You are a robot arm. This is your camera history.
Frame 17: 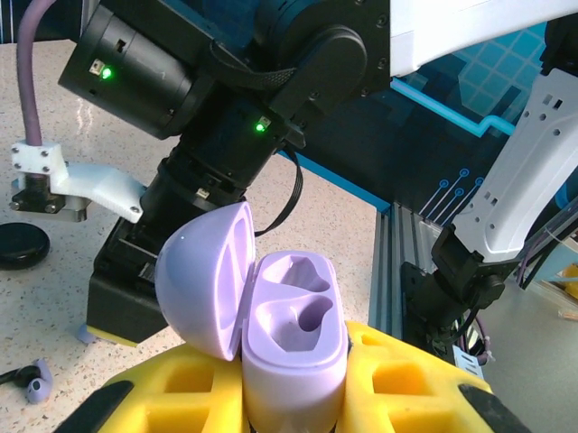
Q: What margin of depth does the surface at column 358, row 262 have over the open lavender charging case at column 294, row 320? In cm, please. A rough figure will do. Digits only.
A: 46
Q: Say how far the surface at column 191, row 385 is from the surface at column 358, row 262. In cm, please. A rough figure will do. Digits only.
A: 48
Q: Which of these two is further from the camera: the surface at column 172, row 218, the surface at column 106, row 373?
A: surface at column 106, row 373
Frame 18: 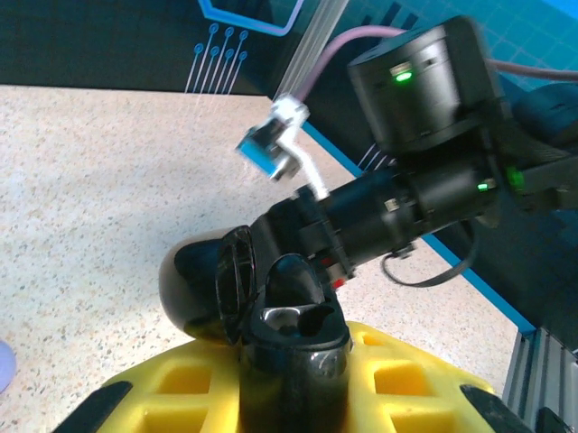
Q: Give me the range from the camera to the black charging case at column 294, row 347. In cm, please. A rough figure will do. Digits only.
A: 6
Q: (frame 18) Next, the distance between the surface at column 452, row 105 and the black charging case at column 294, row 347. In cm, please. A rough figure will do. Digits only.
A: 19
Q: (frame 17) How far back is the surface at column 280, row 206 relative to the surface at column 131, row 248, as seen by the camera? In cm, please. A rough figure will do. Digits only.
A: 36
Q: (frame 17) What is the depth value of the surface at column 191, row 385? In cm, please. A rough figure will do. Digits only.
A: 7
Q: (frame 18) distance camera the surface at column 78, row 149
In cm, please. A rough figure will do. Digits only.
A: 43
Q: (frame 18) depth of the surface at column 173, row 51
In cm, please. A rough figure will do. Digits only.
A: 59
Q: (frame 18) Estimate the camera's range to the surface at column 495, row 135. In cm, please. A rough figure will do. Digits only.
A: 20
